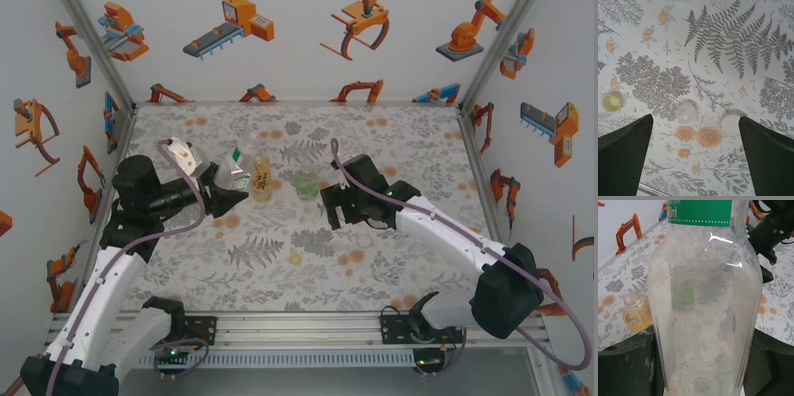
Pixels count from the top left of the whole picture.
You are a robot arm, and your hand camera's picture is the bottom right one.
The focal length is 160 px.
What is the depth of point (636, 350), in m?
0.070
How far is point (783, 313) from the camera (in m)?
0.476
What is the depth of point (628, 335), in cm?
44.1
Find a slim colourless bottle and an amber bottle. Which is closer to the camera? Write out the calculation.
Slim colourless bottle: pixel (703, 302), depth ≈ 7.4 cm
Amber bottle: pixel (635, 312), depth ≈ 26.6 cm
Comparison: 7.4 < 26.6
Closer to the camera: slim colourless bottle
